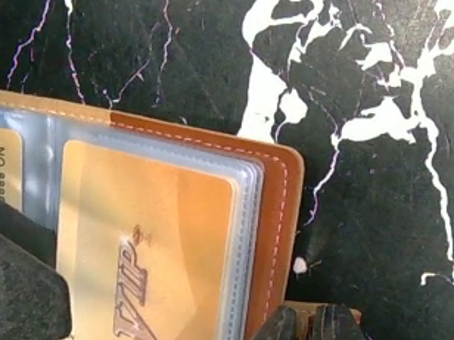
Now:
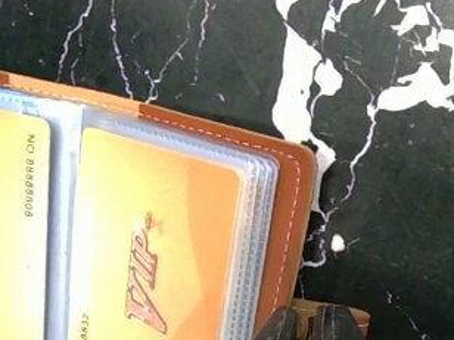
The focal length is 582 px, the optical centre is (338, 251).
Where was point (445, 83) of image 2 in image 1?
[407, 117]
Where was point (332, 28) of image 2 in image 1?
[297, 59]
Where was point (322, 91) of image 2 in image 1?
[286, 119]
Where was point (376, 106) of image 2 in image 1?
[340, 136]
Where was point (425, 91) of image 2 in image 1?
[387, 124]
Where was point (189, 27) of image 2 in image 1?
[151, 49]
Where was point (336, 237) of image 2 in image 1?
[299, 260]
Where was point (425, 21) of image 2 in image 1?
[388, 58]
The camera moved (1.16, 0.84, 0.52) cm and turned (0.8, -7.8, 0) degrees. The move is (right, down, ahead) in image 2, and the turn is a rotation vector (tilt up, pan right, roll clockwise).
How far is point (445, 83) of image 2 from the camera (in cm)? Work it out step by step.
In image 1: (407, 117)
Lens distortion: small
Corrected for the turn = (407, 117) rotated by (-0.8, 7.8, 0) degrees = (489, 122)
Parallax in x = 489 - 445 = 44 px
Pixels from centre = 489 - 338 = 151 px
Depth = (focal length * move right - pixels from centre * move ahead) / parallax = (582 * 1.16 - 151 * 0.52) / 44 = (675.12 - 78.52) / 44 = 596.6 / 44 = 13.6 cm
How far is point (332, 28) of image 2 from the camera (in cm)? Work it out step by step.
In image 1: (297, 59)
Lens distortion: small
Corrected for the turn = (297, 59) rotated by (-0.8, 7.8, 0) degrees = (376, 68)
Parallax in x = 376 - 332 = 44 px
Pixels from centre = 376 - 338 = 38 px
Depth = (focal length * move right - pixels from centre * move ahead) / parallax = (582 * 1.16 - 38 * 0.52) / 44 = (675.12 - 19.76) / 44 = 655.36 / 44 = 14.9 cm
